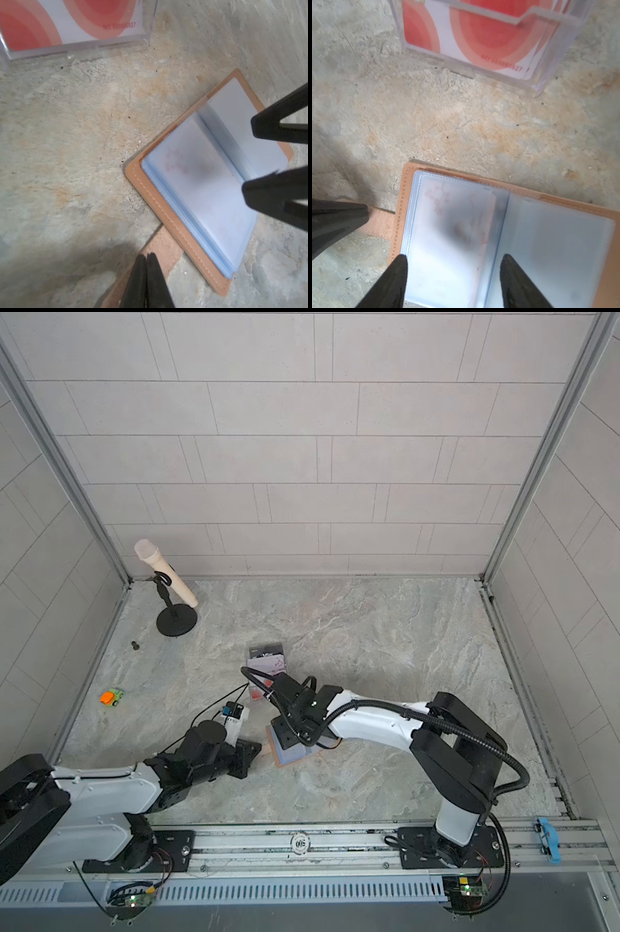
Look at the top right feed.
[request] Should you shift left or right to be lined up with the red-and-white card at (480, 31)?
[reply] right
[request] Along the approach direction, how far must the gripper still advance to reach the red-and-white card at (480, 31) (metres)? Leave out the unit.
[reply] 0.060
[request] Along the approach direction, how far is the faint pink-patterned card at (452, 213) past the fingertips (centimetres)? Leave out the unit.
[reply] 3.8
